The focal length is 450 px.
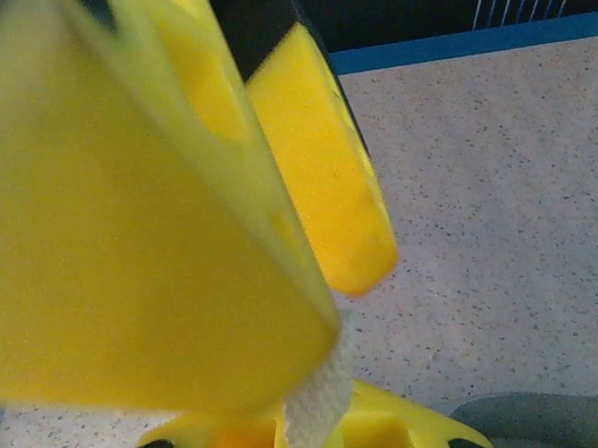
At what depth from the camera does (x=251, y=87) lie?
0.111 metres

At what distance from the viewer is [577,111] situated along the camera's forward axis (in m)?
0.439

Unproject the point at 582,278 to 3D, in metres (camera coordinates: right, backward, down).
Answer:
(0.214, -0.330, 0.041)

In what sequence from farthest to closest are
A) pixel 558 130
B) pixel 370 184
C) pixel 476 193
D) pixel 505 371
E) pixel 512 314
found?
pixel 558 130 → pixel 476 193 → pixel 512 314 → pixel 505 371 → pixel 370 184

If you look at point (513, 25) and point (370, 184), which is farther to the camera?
point (513, 25)

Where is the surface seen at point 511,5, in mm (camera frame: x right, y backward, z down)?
(260, -539, -268)

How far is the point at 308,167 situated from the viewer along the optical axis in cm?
10.7

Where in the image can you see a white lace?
[319,410]

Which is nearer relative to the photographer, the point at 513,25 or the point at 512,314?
the point at 512,314

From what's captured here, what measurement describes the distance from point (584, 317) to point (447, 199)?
0.138 m

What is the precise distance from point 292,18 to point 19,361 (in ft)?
0.324

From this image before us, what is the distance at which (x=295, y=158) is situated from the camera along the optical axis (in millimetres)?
108

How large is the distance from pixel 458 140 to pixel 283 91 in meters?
0.361

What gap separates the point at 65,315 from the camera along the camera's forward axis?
0.107 feet

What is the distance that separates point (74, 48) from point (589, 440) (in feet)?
0.760

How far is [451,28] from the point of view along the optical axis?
55.6cm

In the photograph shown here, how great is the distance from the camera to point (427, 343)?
31.2cm

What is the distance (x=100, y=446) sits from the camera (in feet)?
0.950
